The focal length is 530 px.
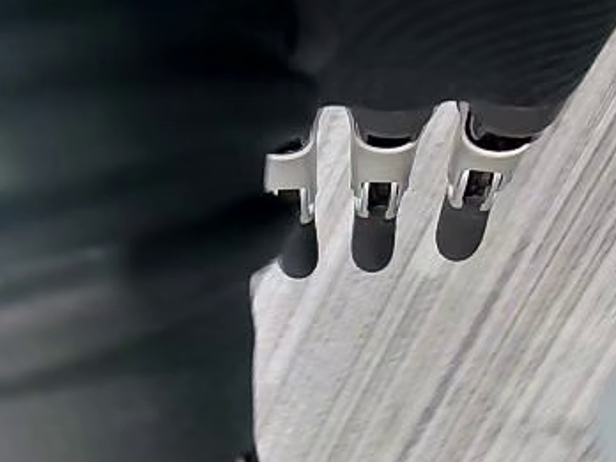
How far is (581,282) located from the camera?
520mm

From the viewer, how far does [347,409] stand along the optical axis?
2.044ft

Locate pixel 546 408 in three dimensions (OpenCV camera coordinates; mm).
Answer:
(241, 178, 517)

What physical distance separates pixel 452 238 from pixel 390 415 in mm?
459

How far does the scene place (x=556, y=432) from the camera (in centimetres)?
50.8

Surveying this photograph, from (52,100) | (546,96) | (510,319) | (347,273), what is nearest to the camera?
(52,100)

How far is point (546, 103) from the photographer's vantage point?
0.111 m

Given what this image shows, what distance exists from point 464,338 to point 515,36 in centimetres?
52.6

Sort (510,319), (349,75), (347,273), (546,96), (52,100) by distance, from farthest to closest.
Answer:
1. (347,273)
2. (510,319)
3. (546,96)
4. (349,75)
5. (52,100)

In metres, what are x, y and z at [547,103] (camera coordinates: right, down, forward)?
(0.048, -0.025, 0.111)

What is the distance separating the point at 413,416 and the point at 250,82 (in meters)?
0.585

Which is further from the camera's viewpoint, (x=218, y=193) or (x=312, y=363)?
(x=312, y=363)

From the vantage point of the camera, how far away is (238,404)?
6.7 cm

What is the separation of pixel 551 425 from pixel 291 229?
0.543 m

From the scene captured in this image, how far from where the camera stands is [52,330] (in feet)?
0.167

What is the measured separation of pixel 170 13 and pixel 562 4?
0.056 m

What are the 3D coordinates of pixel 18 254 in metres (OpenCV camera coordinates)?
(-0.025, 0.002, 0.048)

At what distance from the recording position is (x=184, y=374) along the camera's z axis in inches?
2.34

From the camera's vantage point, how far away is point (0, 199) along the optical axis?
0.046 m

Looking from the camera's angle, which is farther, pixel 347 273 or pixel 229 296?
pixel 347 273

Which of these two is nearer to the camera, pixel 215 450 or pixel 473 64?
pixel 215 450

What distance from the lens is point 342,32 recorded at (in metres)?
0.071
